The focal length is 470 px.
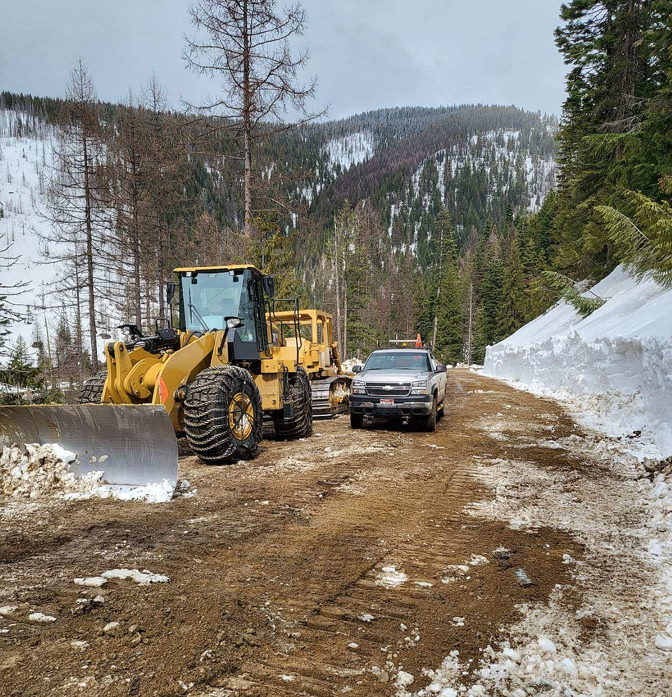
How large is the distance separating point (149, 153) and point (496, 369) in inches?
949

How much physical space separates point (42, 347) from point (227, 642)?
32448mm

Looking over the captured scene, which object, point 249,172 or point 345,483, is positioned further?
point 249,172

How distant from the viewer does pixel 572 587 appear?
355 cm

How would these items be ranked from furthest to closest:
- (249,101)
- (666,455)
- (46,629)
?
(249,101) > (666,455) > (46,629)

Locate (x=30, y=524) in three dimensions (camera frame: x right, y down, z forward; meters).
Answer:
(-3.06, 1.76, 4.71)

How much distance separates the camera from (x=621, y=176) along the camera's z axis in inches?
736

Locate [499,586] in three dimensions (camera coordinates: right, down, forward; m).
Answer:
(1.24, 1.81, 3.57)

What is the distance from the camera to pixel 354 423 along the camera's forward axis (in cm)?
1088

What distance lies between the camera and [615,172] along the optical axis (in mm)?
19406

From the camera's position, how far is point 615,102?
2106cm

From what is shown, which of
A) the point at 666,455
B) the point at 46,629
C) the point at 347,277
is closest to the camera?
the point at 46,629

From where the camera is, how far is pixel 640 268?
12.8m

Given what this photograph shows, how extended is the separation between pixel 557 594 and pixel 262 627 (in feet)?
7.04

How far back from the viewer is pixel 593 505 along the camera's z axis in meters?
5.33

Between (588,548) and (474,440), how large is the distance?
5111 mm

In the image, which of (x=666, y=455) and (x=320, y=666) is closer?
(x=320, y=666)

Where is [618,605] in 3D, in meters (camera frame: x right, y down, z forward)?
(1.96, 1.78, 3.26)

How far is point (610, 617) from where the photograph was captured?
10.2ft

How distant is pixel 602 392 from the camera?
12594mm

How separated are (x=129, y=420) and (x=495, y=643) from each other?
458 cm

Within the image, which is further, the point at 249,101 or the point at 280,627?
the point at 249,101

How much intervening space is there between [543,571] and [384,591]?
1.36 meters
